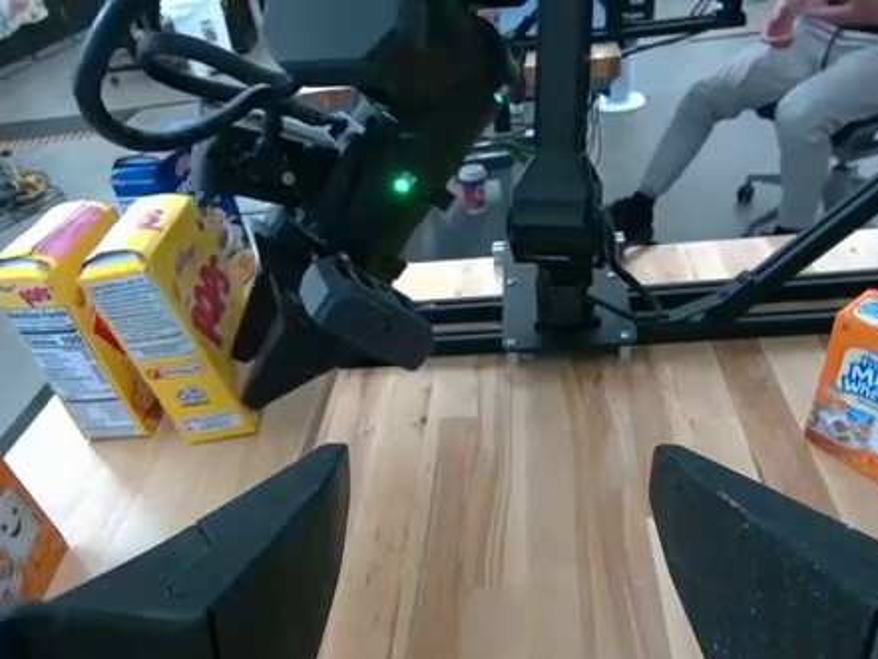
<question>Rotating the image by a full turn, which half holds the yellow box at column 32, row 271, right or left?</question>
<answer>left</answer>
<question>Which way should the yellow box at column 32, row 271 be pushed to move it toward the nearest side edge of the photo, right or left?</question>
<answer>left</answer>
